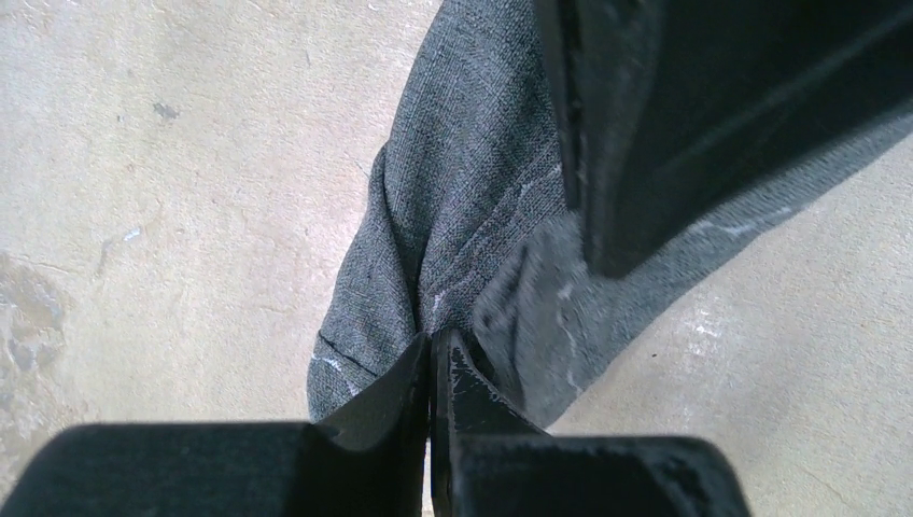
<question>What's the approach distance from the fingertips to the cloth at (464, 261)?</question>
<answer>2.0 centimeters.</answer>
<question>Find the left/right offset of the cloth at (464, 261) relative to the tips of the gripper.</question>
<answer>Right: 0.8 centimeters.</answer>
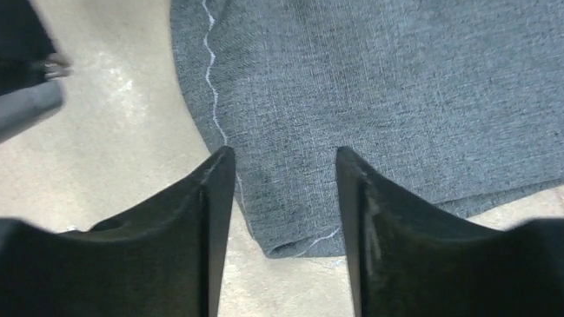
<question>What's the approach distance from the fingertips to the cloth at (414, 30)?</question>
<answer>8.6 centimeters.</answer>
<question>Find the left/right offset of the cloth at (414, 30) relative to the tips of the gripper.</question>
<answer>Right: 7.1 centimeters.</answer>
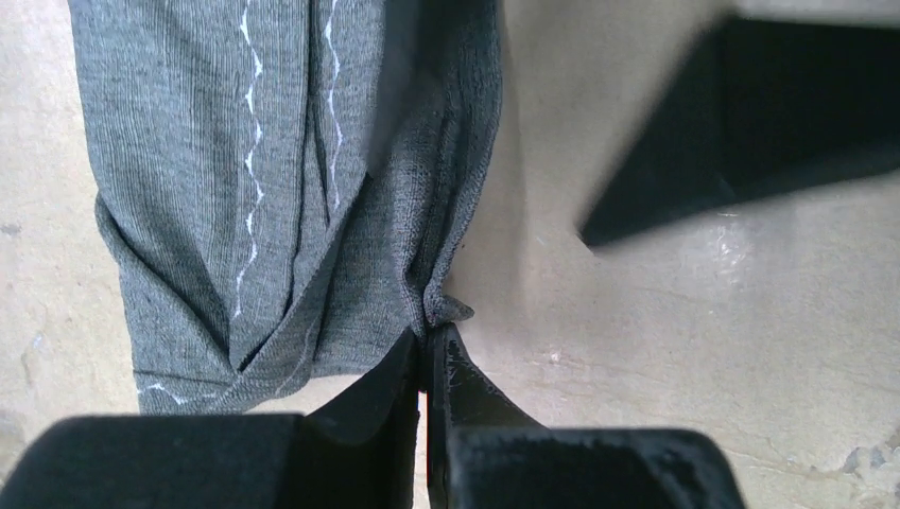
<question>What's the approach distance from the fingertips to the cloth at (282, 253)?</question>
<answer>3.5 centimeters.</answer>
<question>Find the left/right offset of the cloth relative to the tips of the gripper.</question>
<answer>Left: 5.8 centimeters.</answer>
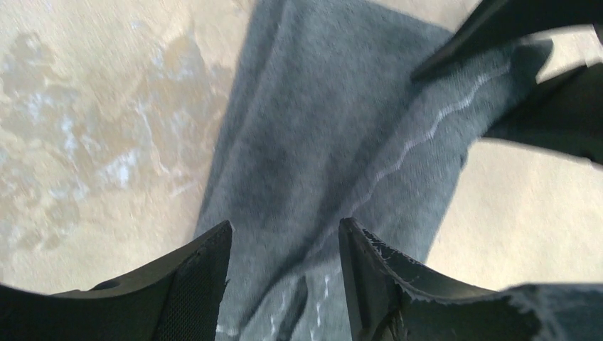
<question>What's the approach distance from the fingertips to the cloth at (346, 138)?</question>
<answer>7.2 centimeters.</answer>
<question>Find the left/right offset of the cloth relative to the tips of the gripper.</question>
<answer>Right: 3.5 centimeters.</answer>
